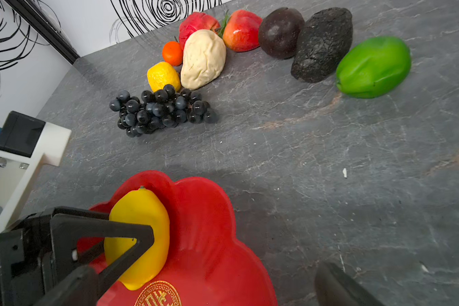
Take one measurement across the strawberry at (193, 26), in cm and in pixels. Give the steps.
True size ≈ 6.5 cm
Edge pixels: (179, 36), (212, 16)
Apparent size = sqrt((212 - 179)^2 + (36 - 16)^2) = 39 px
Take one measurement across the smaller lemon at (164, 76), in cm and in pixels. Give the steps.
True size ≈ 5.3 cm
Edge pixels: (147, 76), (178, 76)
Apparent size = 178 - 147 = 31 px
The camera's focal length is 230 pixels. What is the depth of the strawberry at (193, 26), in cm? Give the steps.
Distance from the camera = focal length * true size / apparent size = 230 * 6.5 / 39 = 38.3 cm
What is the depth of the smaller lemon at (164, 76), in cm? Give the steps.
Distance from the camera = focal length * true size / apparent size = 230 * 5.3 / 31 = 39.3 cm
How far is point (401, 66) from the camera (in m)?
0.210
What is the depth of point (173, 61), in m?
0.441
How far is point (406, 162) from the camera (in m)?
0.199
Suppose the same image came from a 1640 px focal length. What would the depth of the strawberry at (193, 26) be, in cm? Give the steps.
Distance from the camera = focal length * true size / apparent size = 1640 * 6.5 / 39 = 273.3 cm
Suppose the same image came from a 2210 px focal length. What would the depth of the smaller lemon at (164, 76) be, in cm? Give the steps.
Distance from the camera = focal length * true size / apparent size = 2210 * 5.3 / 31 = 377.8 cm
